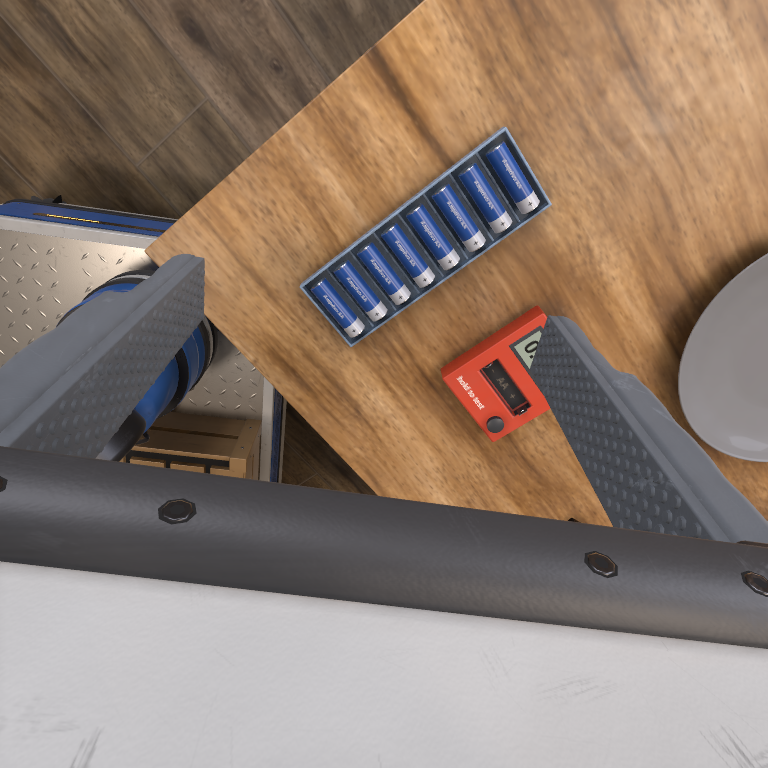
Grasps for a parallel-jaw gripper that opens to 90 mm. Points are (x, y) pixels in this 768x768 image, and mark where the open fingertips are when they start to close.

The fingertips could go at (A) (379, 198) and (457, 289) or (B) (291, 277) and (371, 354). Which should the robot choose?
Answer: A

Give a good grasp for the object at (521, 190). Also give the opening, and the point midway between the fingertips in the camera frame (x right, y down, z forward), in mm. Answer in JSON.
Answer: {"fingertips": [[385, 196], [453, 290]], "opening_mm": 85, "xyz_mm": [27, -101, 394]}

